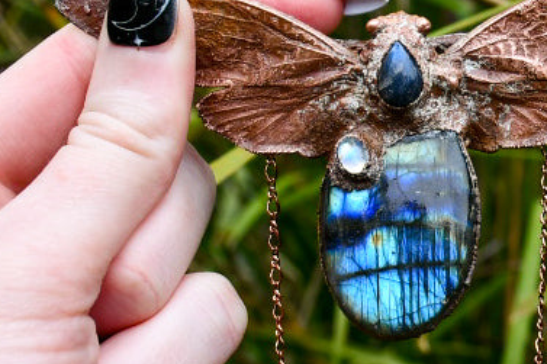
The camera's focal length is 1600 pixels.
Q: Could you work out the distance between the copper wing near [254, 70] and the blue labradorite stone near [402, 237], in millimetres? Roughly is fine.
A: 41 millimetres
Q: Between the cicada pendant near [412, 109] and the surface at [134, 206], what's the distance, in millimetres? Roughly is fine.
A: 54 millimetres
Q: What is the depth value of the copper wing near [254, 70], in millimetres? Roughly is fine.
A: 296 millimetres
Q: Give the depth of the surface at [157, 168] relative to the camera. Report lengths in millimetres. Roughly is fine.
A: 282 millimetres
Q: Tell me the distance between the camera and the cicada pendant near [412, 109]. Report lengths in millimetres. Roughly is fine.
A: 294 millimetres
